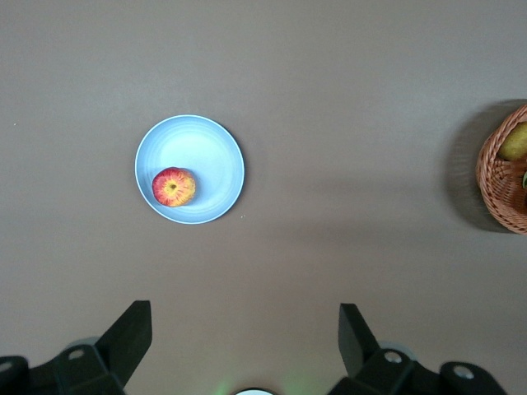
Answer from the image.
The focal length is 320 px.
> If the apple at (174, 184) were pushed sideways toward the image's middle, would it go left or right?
right
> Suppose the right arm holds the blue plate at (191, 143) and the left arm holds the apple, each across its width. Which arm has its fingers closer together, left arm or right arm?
left arm
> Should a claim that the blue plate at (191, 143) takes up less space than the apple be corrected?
yes
